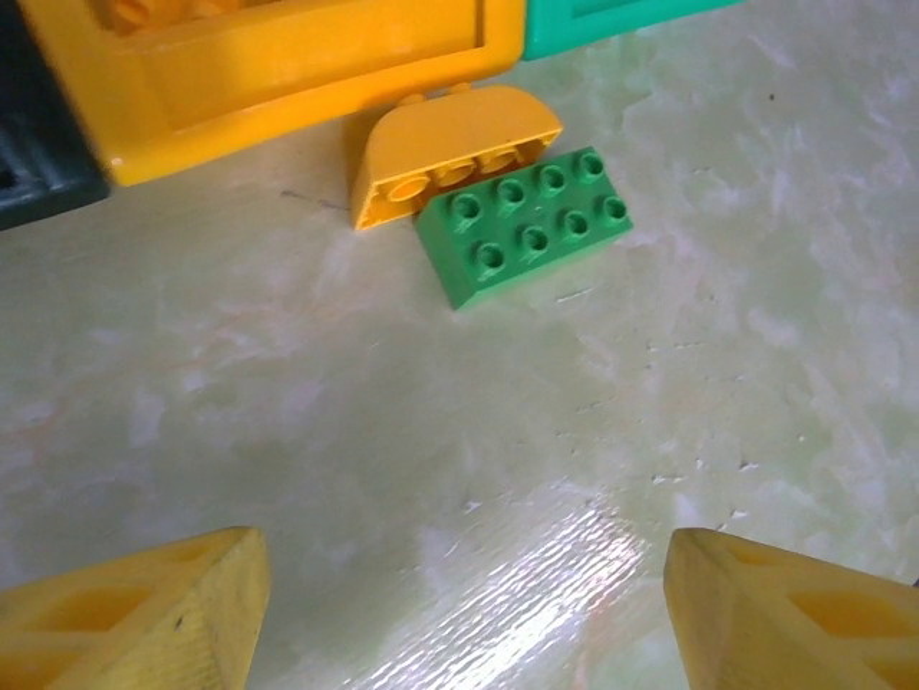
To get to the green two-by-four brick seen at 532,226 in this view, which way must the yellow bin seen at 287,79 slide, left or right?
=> Right.
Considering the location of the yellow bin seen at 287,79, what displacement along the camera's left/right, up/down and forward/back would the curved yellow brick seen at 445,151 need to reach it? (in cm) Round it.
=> 4 centimetres to the left; 1 centimetre up; 2 centimetres back.
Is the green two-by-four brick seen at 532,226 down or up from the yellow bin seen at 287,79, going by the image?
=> Down.
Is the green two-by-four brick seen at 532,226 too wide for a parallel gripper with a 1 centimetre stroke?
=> Yes.
